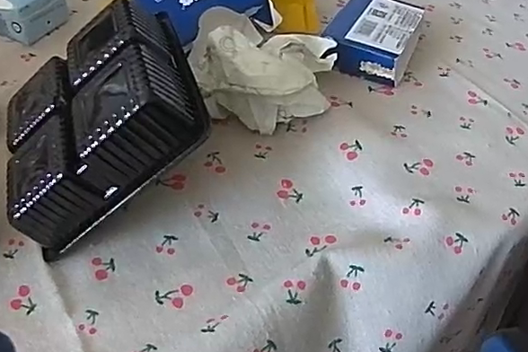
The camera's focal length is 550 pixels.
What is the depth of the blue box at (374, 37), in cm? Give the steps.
Physical span: about 6.2 cm
Edge pixels: (328, 23), (414, 50)
Span in the image = sqrt((414 - 328)^2 + (50 - 23)^2) = 90 px
Depth = focal length * physical span / span in the image = 550 * 6.2 / 90 = 37.9 cm
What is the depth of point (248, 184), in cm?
31.0
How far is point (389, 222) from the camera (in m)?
0.277
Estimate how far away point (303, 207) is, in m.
0.299
